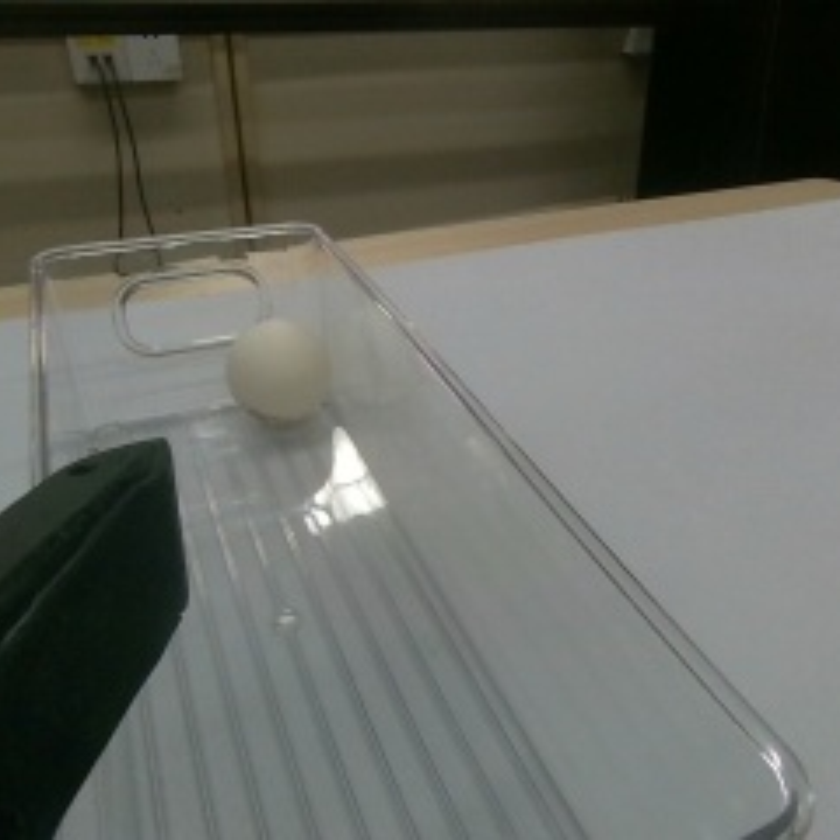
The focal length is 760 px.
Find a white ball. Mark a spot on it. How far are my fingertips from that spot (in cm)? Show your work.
Where the fingertips would meet: at (527, 464), depth ≈ 11.2 cm
White ball: at (281, 358), depth ≈ 28.9 cm
Ahead = object depth - fingertip depth = 28.9 - 11.2 = 17.7 cm
Right of the fingertips ≈ -7.7 cm
Down from the fingertips ≈ -3.0 cm
Total distance = √(ahead² + right² + down²) = √(17.7² + (-7.7)² + (-3.0)²) = 19.5 cm
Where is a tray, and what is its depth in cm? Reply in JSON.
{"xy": [428, 677], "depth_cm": 20.4}
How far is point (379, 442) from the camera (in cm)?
27.3
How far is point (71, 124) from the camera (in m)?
1.252
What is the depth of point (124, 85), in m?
1.260
